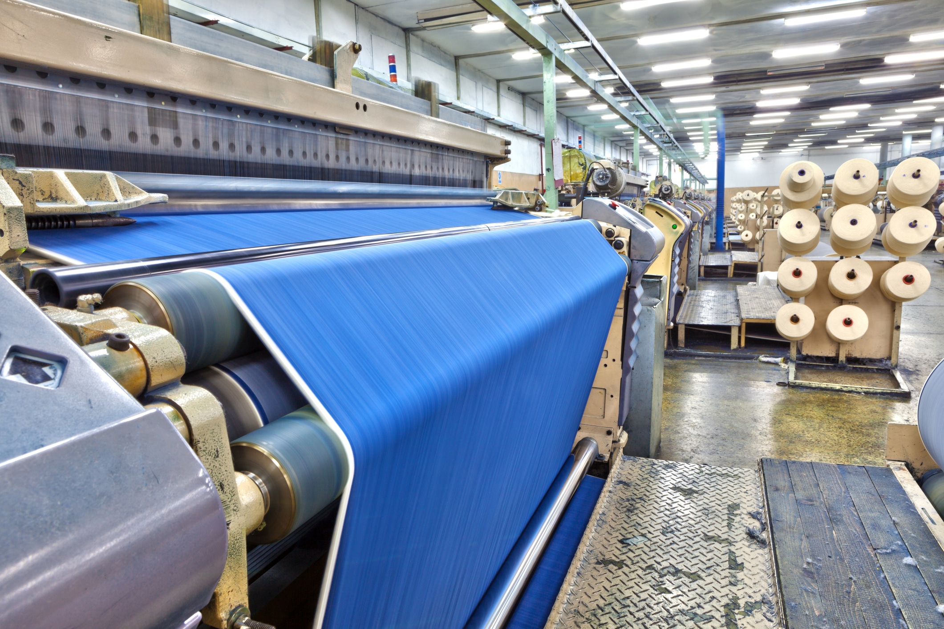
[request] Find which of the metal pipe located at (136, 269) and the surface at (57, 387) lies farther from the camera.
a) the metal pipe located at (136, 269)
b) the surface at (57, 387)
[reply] a)
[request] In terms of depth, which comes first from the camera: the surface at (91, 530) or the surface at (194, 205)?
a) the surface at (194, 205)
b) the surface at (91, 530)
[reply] b)
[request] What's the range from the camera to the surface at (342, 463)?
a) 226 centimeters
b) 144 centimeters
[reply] b)
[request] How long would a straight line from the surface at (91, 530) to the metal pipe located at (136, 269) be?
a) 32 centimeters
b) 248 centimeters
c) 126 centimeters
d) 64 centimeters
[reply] d)
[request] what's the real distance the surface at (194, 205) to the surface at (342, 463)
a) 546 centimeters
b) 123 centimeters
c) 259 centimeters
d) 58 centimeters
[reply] b)
